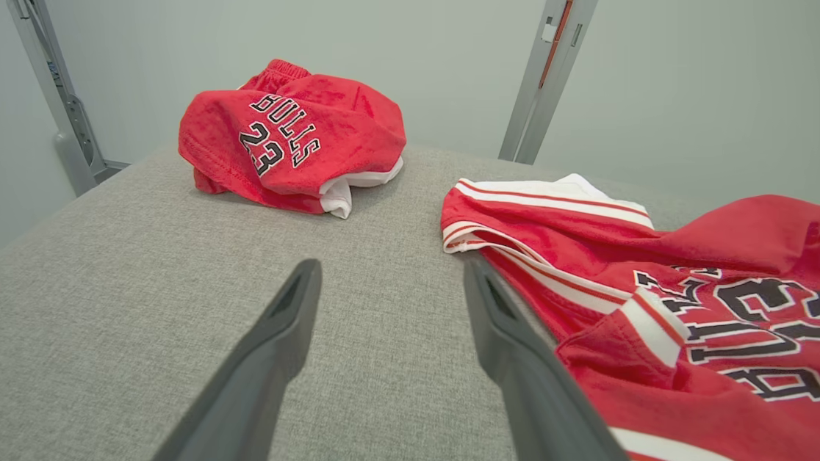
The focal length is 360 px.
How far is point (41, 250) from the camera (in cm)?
24.8
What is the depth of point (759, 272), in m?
0.25
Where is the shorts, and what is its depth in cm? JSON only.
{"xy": [294, 139], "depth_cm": 27.3}
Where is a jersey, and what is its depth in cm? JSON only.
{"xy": [720, 241], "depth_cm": 25.0}
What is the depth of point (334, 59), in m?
0.68
